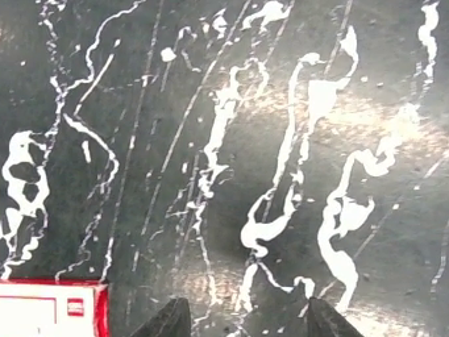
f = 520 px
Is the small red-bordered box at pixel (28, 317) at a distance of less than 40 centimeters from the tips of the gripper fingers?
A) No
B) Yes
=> B
